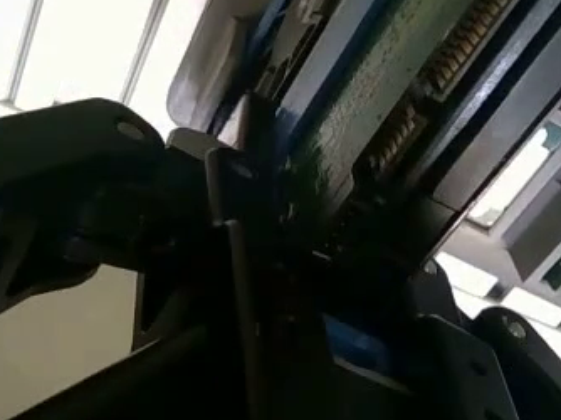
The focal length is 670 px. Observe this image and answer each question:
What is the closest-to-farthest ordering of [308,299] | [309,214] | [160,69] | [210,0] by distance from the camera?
1. [308,299]
2. [309,214]
3. [210,0]
4. [160,69]

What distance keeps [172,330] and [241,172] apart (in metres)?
0.04

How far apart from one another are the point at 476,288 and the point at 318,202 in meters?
0.20

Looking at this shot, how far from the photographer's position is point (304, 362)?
8.2 centimetres

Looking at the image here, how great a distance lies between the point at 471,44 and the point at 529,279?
0.591 ft

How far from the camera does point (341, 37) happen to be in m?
0.12

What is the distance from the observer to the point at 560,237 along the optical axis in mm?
252

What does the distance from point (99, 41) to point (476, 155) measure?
178 millimetres

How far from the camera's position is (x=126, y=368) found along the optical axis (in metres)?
0.08

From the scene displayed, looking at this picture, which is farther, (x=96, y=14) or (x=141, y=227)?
(x=96, y=14)

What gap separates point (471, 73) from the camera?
10.2cm

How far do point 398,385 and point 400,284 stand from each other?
0.075 ft

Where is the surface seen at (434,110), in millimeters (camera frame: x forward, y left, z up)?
(107, -25, 16)

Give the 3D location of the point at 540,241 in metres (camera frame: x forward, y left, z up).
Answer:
(0.260, -0.101, -0.012)

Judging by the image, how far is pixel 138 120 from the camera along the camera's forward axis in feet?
0.37

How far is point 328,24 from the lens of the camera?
131mm

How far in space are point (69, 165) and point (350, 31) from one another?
5.6cm

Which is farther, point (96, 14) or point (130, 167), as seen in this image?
point (96, 14)

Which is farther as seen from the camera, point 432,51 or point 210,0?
point 210,0

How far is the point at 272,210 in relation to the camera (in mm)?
115

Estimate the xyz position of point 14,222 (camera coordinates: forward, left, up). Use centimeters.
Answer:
(9.0, 3.6, -0.2)

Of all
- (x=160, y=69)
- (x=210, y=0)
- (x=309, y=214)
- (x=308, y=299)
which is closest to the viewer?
(x=308, y=299)

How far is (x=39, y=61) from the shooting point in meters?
0.25
